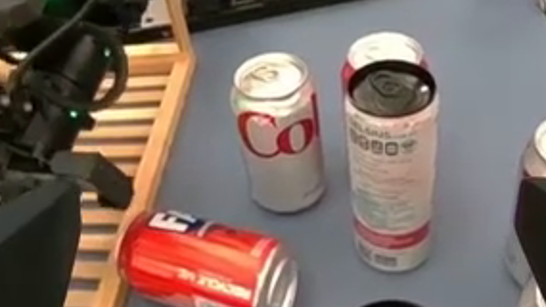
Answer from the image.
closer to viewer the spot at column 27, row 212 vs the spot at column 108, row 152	the spot at column 27, row 212
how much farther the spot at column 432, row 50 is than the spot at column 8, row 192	27.6 cm
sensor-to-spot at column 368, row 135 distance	37.8 cm
